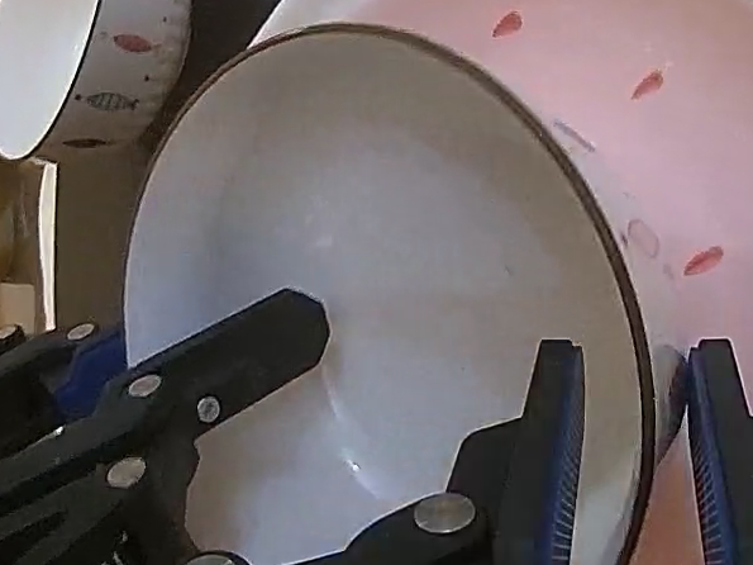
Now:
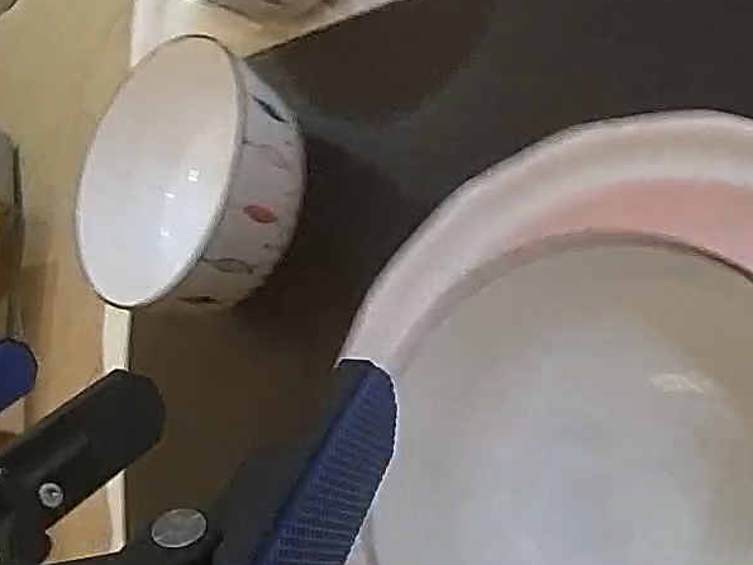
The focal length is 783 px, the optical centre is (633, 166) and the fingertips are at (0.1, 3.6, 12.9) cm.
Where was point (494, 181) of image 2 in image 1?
out of view
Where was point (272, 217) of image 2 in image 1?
[148, 45]
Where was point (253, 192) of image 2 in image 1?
[122, 20]
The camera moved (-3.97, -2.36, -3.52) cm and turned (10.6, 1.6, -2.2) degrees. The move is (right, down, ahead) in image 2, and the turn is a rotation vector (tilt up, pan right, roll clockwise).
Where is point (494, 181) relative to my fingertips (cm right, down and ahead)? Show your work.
Same point in image 1: out of view, so can't triangulate
Depth by eye: about 21.9 cm
Right of the camera = (x - centre x) * depth / focal length = (494 - 633) * 21.9 / 783 = -3.9 cm
Down from the camera = (y - centre y) * depth / focal length = (181 - 166) * 21.9 / 783 = 0.4 cm
Offset = (right, down, depth) - fingertips = (-3.9, 0.4, 21.9) - (0.1, 3.6, 12.9) = (-4.0, -3.2, 9.0) cm
Would closing now pinch that exact spot? no
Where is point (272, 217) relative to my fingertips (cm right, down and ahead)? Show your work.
Same point in image 1: (148, 45)
Lens distortion: too large to triangulate
Depth by eye: about 26.6 cm
Right of the camera: about -13.3 cm
Down from the camera: about 1.9 cm
Offset = (right, down, depth) - fingertips = (-13.3, 1.9, 26.6) - (0.1, 3.6, 12.9) = (-13.4, -1.7, 13.7) cm
Would closing now pinch that exact spot? no
